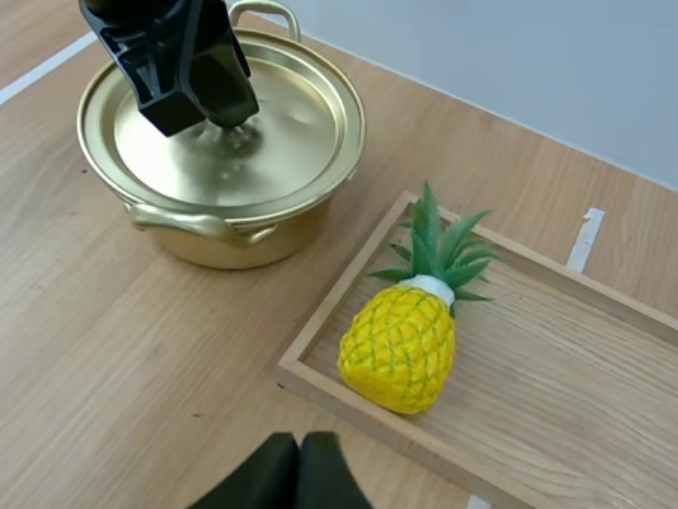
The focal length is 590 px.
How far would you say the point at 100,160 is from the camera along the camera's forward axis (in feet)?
1.112

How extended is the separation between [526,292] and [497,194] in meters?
0.098

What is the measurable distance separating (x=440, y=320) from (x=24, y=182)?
311 millimetres

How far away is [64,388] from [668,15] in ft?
1.459

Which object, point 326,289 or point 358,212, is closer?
point 326,289

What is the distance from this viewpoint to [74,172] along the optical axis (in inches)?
17.11

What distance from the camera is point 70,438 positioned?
316 millimetres

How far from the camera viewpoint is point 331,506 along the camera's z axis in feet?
0.266

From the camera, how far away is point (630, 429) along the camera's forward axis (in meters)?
0.327

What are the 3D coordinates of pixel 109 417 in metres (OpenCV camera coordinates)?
(-0.127, 0.091, 0.324)

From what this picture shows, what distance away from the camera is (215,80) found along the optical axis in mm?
305

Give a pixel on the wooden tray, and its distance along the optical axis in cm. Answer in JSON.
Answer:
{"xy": [607, 385], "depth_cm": 34.4}

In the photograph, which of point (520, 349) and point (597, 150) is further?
point (597, 150)

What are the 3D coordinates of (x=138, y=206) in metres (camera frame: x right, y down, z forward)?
(-0.099, -0.024, 0.299)

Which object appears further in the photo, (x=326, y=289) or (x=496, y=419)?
(x=326, y=289)

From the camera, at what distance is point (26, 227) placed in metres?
0.402

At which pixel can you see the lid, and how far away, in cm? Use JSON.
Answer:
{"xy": [292, 118], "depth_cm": 37.6}

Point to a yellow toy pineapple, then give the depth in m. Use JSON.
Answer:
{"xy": [399, 346], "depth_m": 0.287}

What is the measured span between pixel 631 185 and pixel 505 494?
0.294 m

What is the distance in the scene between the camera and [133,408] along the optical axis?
0.328m
